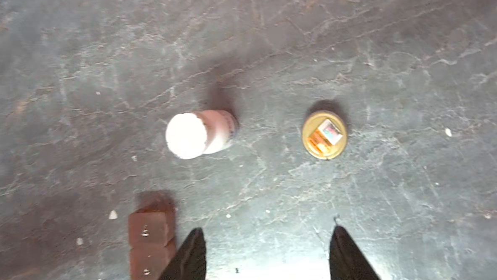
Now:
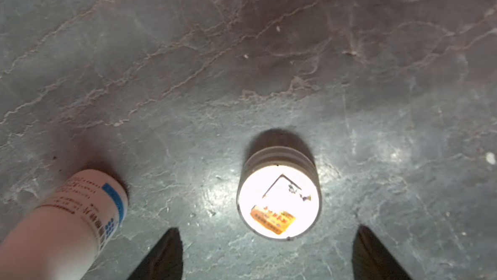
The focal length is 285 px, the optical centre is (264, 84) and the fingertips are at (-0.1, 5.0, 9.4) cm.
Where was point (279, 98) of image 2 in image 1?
[329, 83]
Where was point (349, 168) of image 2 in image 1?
[365, 128]
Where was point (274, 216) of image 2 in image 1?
[320, 141]
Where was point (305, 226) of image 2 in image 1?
[337, 154]
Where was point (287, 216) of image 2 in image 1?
[327, 142]
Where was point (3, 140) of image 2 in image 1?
[182, 90]
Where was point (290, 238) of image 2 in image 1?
[327, 159]
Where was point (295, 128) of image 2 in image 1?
[336, 101]
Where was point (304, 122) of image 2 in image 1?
[341, 98]
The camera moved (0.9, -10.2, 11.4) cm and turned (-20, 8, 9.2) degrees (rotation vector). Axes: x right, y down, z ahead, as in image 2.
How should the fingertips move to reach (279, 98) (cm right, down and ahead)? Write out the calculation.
Match in image 1: (329, 83)
Lens distortion: small
Without the rotation = (329, 83) rotated by (20, -8, -9.2) degrees = (282, -27)
Parallax in y = -27 − 98 = -125 px
Pixels from centre = -27 − 84 = -111 px
Depth = (focal length × move down − pixels from centre × move ahead) ÷ parallax = (285 × (-10.2) − (-111) × 11.4) ÷ (-125) = (-2907 − (-1265.4)) ÷ (-125) = -1641.6 ÷ (-125) = 13.1 cm
Right of the camera = (x − centre x) × depth ÷ focal length = (279 − 264) × 13.1 ÷ 285 = 0.7 cm
Down from the camera = (y − centre y) × depth ÷ focal length = (98 − 84) × 13.1 ÷ 285 = 0.6 cm
Offset = (right, down, depth) − fingertips = (0.7, 0.6, 13.1) − (-0.1, 5.0, 9.4) = (0.8, -4.4, 3.7) cm
Between the fingers? no
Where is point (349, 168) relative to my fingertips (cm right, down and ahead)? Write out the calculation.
Match in image 1: (365, 128)
Lens distortion: small
Without the rotation = (365, 128) rotated by (20, -8, -9.2) degrees = (321, 15)
Parallax in y = 15 − 168 = -153 px
Pixels from centre = 15 − 84 = -69 px
Depth = (focal length × move down − pixels from centre × move ahead) ÷ parallax = (285 × (-10.2) − (-69) × 11.4) ÷ (-153) = (-2907 − (-786.6)) ÷ (-153) = -2120.4 ÷ (-153) = 13.9 cm
Right of the camera ≈ 4.2 cm
Down from the camera ≈ 3.8 cm
Offset = (right, down, depth) − fingertips = (4.2, 3.8, 13.9) − (-0.1, 5.0, 9.4) = (4.3, -1.2, 4.5) cm
Between the fingers? no
